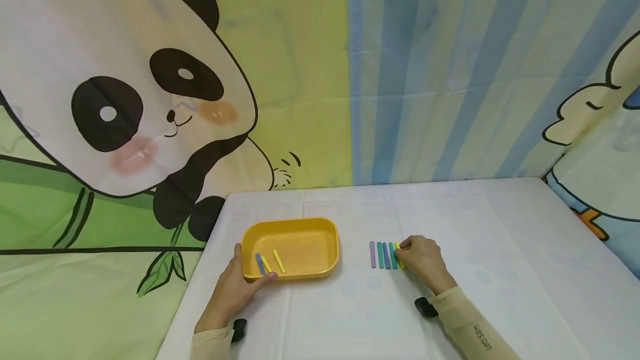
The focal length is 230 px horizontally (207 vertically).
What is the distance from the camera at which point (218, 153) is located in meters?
0.680

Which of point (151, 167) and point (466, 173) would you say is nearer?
point (151, 167)

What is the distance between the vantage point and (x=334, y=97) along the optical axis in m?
0.525

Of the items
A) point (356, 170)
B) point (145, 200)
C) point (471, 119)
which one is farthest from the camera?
point (356, 170)

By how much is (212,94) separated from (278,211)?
40.1 cm

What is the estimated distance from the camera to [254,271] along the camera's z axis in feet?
1.915

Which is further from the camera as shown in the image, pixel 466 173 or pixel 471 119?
pixel 466 173

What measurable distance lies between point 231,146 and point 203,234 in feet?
0.963

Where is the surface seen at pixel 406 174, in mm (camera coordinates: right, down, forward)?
(258, -20, 723)

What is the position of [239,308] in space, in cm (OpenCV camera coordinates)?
(-16.6, 28.5, 46.9)

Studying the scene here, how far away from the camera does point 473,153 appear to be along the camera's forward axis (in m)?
0.655

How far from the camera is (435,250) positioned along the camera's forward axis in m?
0.497

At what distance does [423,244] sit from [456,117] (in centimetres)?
33.9

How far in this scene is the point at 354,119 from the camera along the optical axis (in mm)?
573

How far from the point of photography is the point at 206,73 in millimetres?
516

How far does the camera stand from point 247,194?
2.632 ft

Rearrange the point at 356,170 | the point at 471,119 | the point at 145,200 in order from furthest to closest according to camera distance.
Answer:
the point at 356,170 > the point at 471,119 > the point at 145,200

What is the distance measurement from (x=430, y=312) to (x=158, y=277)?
567 millimetres

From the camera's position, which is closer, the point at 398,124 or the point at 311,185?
the point at 398,124

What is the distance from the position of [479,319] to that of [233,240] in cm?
59.4

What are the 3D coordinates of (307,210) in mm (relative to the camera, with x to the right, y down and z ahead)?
(-48, 103, 726)

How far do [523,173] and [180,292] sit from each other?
3.389 feet

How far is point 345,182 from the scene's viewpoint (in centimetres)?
76.6
